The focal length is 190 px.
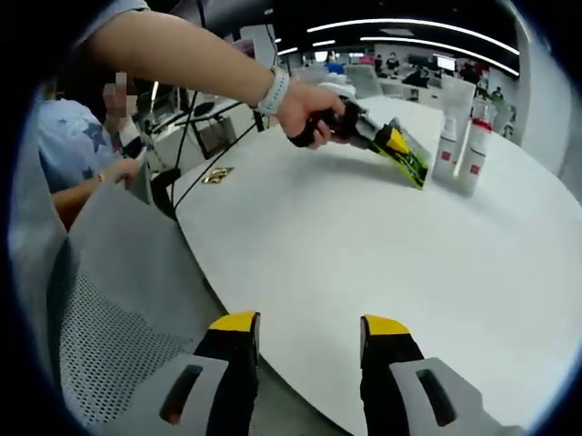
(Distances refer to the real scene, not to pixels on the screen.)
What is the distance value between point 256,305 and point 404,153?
296 mm

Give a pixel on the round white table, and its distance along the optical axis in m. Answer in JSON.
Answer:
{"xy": [382, 272], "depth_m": 0.183}

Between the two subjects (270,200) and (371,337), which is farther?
(270,200)

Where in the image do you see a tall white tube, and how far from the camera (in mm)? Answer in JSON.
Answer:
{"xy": [446, 150], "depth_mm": 222}

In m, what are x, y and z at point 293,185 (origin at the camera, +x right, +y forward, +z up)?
(-0.017, 0.310, 0.069)

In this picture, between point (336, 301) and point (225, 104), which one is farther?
point (225, 104)

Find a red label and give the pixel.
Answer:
(475, 169)

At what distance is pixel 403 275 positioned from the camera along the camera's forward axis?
17.5cm

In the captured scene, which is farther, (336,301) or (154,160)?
(154,160)

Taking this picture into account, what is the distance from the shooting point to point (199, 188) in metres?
0.37

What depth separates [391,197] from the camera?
0.26 m

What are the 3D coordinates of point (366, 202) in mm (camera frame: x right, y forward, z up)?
(88, 257, 36)

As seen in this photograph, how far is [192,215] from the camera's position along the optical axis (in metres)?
0.30

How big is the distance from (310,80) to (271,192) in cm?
276.2

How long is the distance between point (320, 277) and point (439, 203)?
0.21 m

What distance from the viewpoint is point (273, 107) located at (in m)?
0.21

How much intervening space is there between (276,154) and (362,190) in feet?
0.74

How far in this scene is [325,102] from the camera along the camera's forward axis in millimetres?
222

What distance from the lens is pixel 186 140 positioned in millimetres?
1370

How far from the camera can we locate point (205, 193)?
34.9 centimetres
